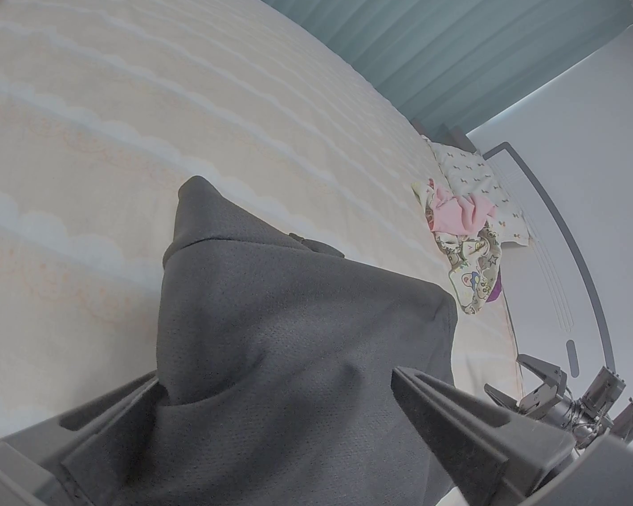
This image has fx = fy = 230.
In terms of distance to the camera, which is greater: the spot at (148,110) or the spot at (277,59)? The spot at (277,59)
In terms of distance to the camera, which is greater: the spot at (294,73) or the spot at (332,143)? The spot at (294,73)
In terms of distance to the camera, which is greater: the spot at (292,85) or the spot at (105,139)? The spot at (292,85)
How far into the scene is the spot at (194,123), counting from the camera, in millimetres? 142 mm
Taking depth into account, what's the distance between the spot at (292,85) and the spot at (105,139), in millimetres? 285 mm
